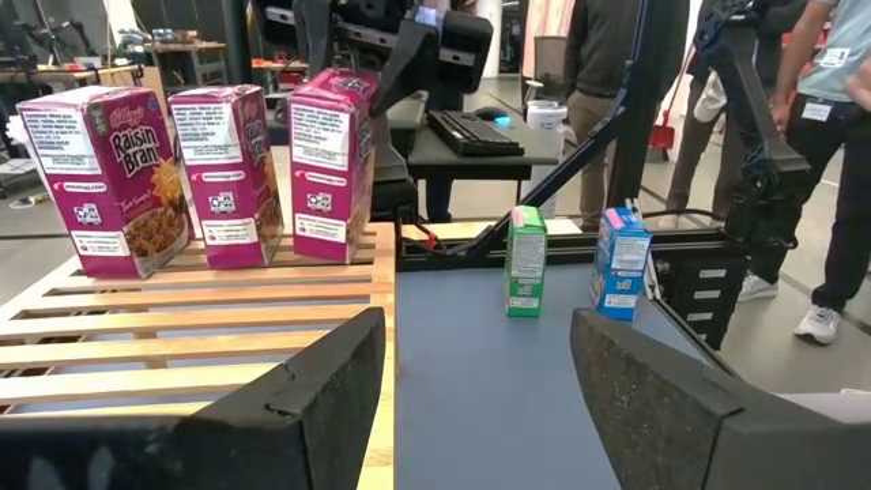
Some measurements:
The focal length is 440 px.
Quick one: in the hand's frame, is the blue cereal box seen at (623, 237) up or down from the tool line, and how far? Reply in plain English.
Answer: The gripper's vertical error to the blue cereal box seen at (623, 237), expressed in its own frame, is 4.0 inches down.
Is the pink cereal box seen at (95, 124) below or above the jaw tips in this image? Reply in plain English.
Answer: The pink cereal box seen at (95, 124) appears above the jaw tips in the image.
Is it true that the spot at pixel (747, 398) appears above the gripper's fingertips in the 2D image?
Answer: No.
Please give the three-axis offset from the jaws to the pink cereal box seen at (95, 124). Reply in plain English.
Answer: I'd say 8.7 inches left, 1.4 inches up and 7.0 inches forward.
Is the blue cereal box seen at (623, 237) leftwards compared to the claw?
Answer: no
